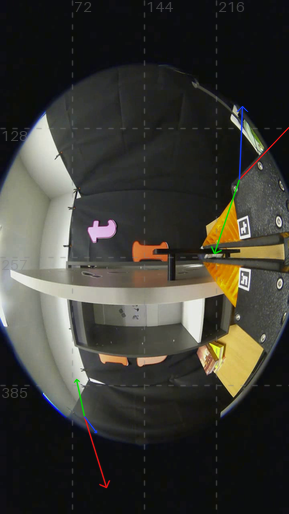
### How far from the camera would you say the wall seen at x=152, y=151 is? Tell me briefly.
Somewhere near 29.7 inches.

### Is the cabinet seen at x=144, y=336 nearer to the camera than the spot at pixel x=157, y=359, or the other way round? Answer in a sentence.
The cabinet seen at x=144, y=336 is in front.

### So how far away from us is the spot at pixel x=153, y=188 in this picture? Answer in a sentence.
Its depth is about 41.2 inches.

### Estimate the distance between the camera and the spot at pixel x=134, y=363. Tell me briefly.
Depth: 34.0 inches.

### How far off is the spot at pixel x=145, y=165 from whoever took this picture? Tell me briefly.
34.0 inches.

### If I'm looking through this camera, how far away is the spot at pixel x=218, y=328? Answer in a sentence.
Its depth is about 21.1 inches.

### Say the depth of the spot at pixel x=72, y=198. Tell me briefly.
Around 41.8 inches.

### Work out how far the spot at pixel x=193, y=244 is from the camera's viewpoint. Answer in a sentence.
It's about 40.1 inches away.

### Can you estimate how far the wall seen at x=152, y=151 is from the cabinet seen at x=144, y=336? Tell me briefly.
Around 46.2 inches, point to point.

